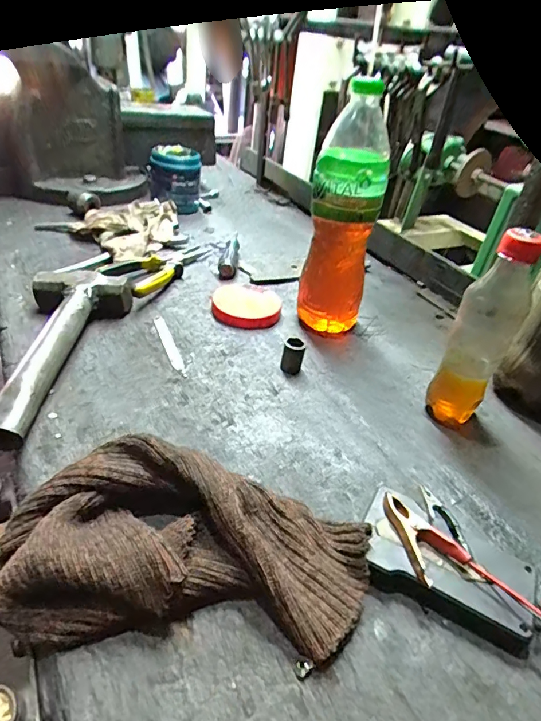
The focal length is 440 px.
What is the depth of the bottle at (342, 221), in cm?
50.8
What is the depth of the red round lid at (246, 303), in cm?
56.3
